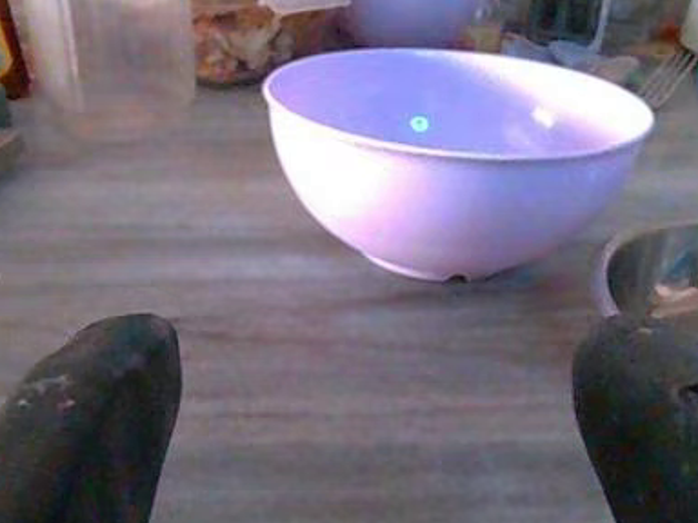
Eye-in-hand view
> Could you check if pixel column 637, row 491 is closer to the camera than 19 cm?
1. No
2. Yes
2
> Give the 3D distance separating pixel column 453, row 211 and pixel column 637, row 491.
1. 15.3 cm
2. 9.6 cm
1
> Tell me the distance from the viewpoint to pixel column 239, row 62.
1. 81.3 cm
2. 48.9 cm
2
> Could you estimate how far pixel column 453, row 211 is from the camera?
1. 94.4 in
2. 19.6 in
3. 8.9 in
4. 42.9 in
3
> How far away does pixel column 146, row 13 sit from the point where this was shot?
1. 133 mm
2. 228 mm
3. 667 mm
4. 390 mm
4
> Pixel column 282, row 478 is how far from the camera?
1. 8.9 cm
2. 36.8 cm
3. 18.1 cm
3
